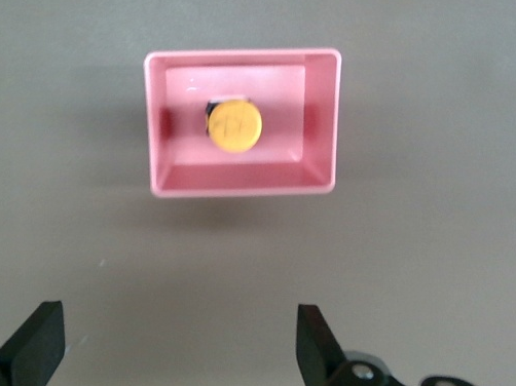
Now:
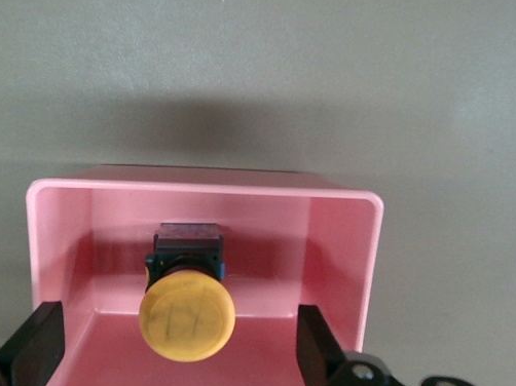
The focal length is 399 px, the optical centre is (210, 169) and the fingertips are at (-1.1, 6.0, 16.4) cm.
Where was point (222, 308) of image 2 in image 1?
[254, 117]
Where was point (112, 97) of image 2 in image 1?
[175, 20]
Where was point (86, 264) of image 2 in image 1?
[166, 128]
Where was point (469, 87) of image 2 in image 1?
out of view
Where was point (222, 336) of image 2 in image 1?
[255, 134]
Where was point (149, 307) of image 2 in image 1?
[214, 117]
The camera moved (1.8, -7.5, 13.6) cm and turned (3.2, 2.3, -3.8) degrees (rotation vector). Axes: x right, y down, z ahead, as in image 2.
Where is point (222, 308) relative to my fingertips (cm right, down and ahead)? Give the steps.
Same point in image 1: (254, 117)
Lens distortion: small
Corrected for the turn = (254, 117) rotated by (-3.2, -2.3, 3.8) degrees = (240, 142)
Shift in y = 142 - 308 = -166 px
Pixels from centre = 142 - 169 = -27 px
Depth = (focal length * move down - pixels from centre * move ahead) / shift = (399 * (-7.5) - (-27) * 13.6) / (-166) = (-2992.5 - (-367.2)) / (-166) = -2625.3 / (-166) = 15.8 cm
Right of the camera = (x - centre x) * depth / focal length = (222 - 210) * 15.8 / 399 = 0.5 cm
Down from the camera = (y - centre y) * depth / focal length = (308 - 169) * 15.8 / 399 = 5.5 cm
From the fingertips = (right, down, depth) - fingertips = (0.5, 5.5, 15.8) - (-1.1, 6.0, 16.4) = (1.6, -0.5, -0.6) cm
Between the fingers? yes
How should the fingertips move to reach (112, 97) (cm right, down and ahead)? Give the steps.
Same point in image 1: (175, 20)
Lens distortion: small
Corrected for the turn = (175, 20) rotated by (-3.2, -2.3, 3.8) degrees = (169, 42)
Shift in x = 169 - 112 = 57 px
Pixels from centre = 169 - 210 = -41 px
Depth = (focal length * move right - pixels from centre * move ahead) / shift = (399 * 1.8 - (-41) * 13.6) / 57 = (718.2 - (-557.6)) / 57 = 1275.8 / 57 = 22.4 cm
Right of the camera = (x - centre x) * depth / focal length = (112 - 210) * 22.4 / 399 = -5.5 cm
Down from the camera = (y - centre y) * depth / focal length = (97 - 169) * 22.4 / 399 = -4.0 cm
From the fingertips = (right, down, depth) - fingertips = (-5.5, -4.0, 22.4) - (-1.1, 6.0, 16.4) = (-4.4, -10.0, 6.0) cm
Between the fingers? no
